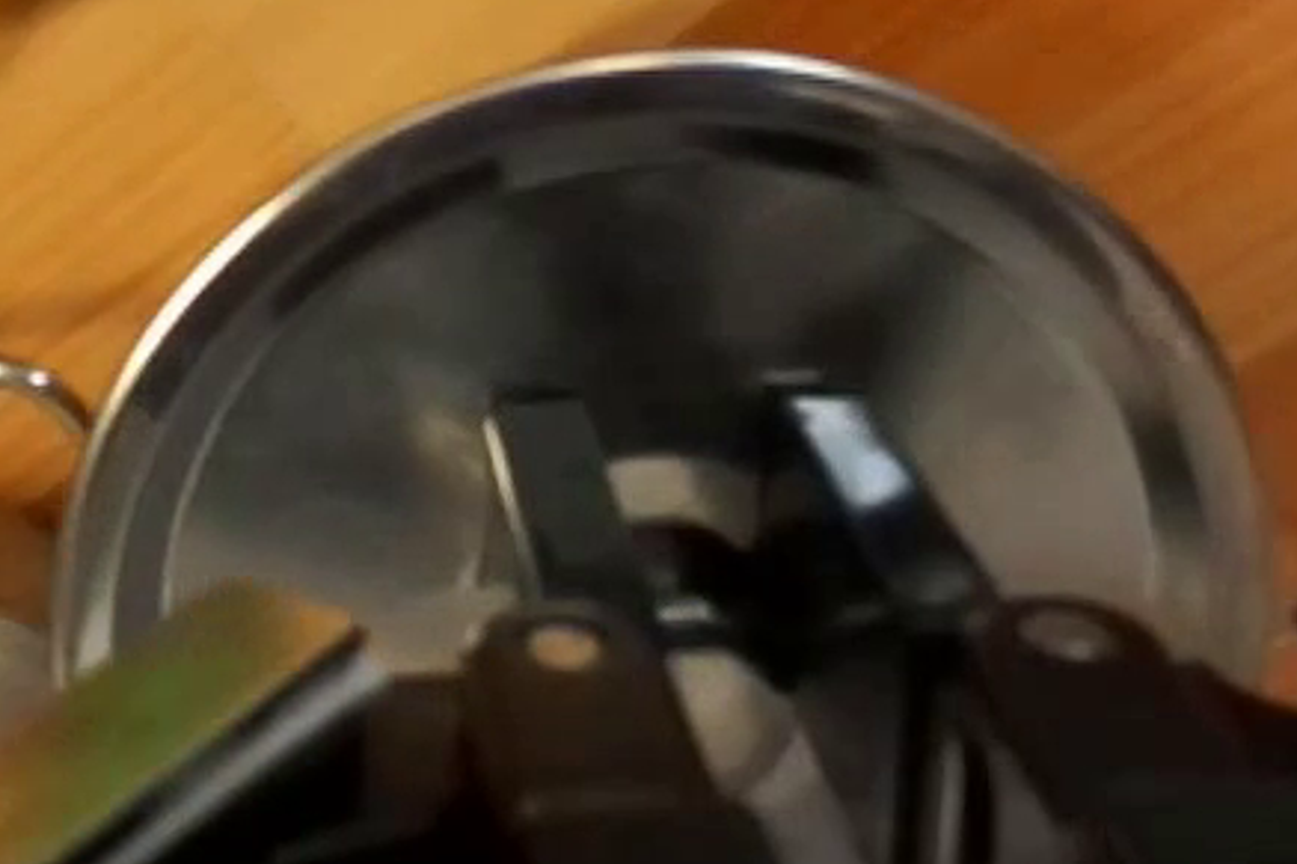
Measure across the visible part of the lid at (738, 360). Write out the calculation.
Physical size ≈ 8.5 cm
Edges: (133, 355), (1220, 364)
Apparent size = sqrt((1220 - 133)^2 + (364 - 355)^2) = 1087 px
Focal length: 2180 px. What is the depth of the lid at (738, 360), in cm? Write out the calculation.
Depth = focal length * physical size / apparent size = 2180 * 8.5 / 1087 = 17.0 cm
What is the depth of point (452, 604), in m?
0.185
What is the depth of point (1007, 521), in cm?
18.0
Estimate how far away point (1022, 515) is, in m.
0.180
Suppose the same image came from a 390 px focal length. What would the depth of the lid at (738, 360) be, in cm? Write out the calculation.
Depth = focal length * physical size / apparent size = 390 * 8.5 / 1087 = 3.0 cm
